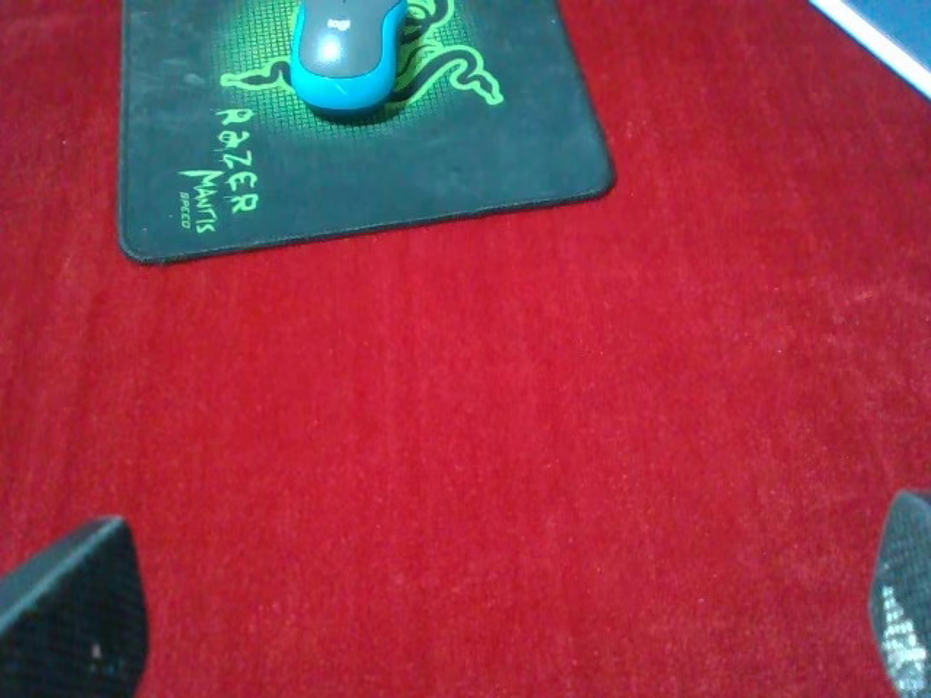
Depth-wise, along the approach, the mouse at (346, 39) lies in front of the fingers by 37 cm.
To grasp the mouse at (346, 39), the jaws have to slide left.
